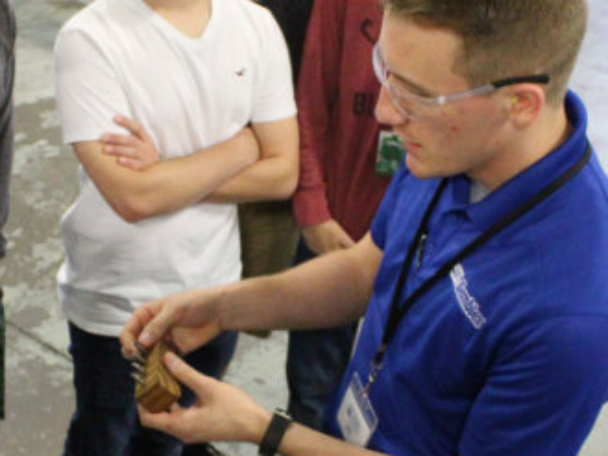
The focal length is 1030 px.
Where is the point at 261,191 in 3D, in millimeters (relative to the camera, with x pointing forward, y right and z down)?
(2697, -113, -97)

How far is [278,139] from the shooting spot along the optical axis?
107 inches

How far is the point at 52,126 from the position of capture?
5726 mm

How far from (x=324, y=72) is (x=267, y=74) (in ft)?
1.42

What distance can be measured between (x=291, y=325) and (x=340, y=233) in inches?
26.6

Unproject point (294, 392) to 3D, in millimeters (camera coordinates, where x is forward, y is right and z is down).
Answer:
(3350, -32, 535)

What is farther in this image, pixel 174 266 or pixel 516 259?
pixel 174 266

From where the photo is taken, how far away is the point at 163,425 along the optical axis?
2.13 meters

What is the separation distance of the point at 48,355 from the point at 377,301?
91.3 inches

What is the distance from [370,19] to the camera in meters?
2.98

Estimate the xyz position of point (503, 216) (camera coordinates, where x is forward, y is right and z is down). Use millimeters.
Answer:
(1850, 346, -19)

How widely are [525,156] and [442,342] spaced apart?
1.19 ft

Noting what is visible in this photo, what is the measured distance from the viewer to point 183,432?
211 cm

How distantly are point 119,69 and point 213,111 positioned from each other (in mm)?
272

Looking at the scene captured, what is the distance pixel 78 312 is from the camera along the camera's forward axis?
2606 millimetres

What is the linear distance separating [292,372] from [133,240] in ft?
3.17

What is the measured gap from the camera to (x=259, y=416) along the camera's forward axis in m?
2.06

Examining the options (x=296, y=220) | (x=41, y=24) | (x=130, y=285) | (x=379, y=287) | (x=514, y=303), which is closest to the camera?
(x=514, y=303)

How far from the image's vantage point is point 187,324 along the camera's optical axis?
2.34m

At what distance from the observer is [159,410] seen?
217 centimetres

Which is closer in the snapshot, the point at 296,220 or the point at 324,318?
the point at 324,318

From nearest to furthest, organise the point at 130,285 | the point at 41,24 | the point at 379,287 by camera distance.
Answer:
1. the point at 379,287
2. the point at 130,285
3. the point at 41,24

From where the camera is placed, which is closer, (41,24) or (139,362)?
(139,362)
